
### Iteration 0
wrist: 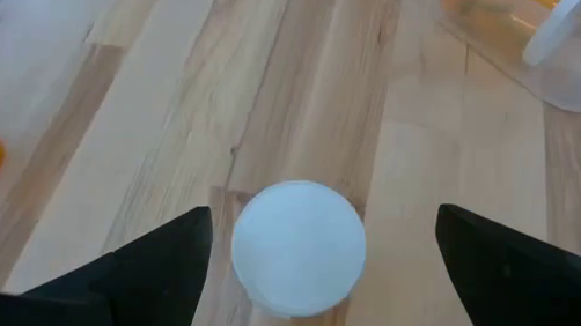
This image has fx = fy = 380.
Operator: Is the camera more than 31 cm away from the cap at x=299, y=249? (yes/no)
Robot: no
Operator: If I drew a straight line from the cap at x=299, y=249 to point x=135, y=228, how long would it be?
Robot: ~12.1 cm

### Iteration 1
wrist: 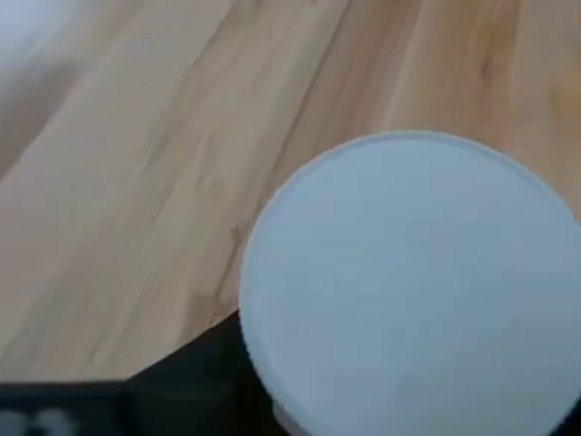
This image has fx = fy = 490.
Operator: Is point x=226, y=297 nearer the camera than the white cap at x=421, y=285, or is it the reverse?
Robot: the white cap at x=421, y=285

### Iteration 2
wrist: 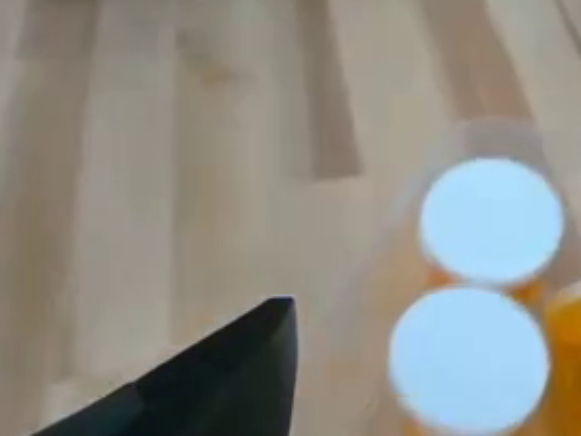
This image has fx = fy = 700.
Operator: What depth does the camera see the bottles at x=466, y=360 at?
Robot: ~18.6 cm

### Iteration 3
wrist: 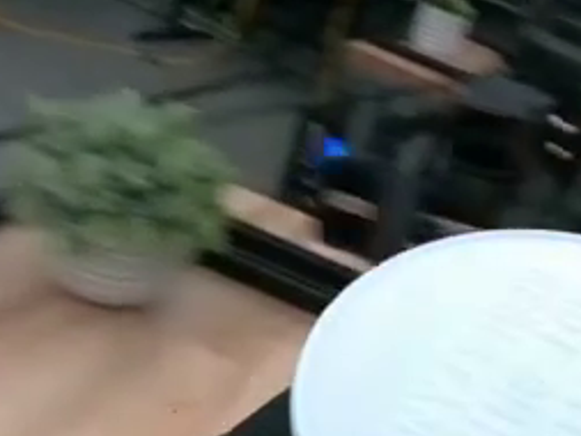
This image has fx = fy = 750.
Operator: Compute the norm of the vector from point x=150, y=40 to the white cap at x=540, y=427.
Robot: ~425.3 cm

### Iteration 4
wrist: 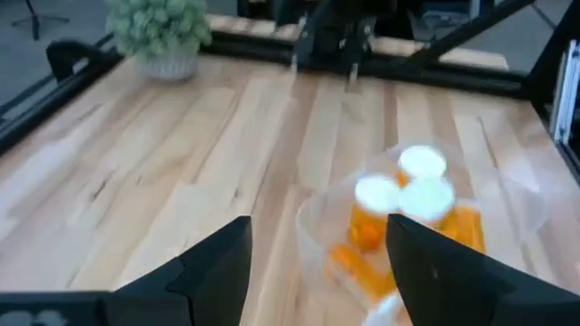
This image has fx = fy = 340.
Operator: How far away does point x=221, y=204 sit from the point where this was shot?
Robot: ~38.0 cm
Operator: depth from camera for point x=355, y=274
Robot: ~31.1 cm
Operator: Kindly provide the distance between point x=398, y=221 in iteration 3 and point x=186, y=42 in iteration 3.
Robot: ~392.1 cm
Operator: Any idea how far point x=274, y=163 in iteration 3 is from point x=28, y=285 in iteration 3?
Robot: ~249.8 cm
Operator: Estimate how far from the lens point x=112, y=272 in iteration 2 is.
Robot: ~31.1 cm
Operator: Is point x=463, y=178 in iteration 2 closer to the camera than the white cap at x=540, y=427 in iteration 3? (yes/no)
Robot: no
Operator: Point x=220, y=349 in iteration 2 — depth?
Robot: ~8.9 cm
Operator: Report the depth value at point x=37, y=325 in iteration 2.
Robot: ~30.1 cm
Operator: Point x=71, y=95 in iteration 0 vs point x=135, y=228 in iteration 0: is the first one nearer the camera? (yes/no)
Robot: no
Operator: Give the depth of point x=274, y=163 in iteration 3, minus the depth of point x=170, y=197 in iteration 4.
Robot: 268.1 cm
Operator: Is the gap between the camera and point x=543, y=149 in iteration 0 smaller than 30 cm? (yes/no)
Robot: yes
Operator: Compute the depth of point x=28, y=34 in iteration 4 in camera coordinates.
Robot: ~243.7 cm
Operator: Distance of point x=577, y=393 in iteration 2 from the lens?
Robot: ~24.1 cm
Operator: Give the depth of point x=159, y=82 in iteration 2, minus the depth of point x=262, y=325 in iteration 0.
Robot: 20.0 cm
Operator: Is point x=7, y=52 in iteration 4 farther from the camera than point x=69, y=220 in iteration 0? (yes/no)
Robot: yes
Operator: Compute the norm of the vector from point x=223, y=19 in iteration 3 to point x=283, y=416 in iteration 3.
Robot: ~432.8 cm
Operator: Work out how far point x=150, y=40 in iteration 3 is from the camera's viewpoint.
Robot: ~414.5 cm
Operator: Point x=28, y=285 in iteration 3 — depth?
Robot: ~58.4 cm
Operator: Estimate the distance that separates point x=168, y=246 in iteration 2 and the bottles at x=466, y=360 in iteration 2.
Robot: ~16.7 cm
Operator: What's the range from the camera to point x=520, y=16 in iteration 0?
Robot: ~18.9 cm
